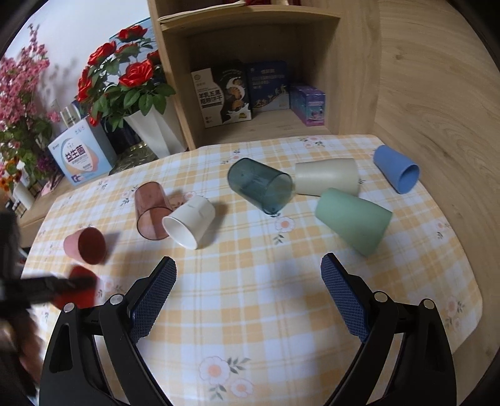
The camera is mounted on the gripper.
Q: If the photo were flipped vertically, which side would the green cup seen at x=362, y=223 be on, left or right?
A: right
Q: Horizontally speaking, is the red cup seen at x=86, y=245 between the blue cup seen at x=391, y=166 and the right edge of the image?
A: no
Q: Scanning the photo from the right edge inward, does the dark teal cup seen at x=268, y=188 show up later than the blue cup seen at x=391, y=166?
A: yes
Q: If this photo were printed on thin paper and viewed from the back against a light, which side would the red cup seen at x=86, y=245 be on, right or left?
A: right
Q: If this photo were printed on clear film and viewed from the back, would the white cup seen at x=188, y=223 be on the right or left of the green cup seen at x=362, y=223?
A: right
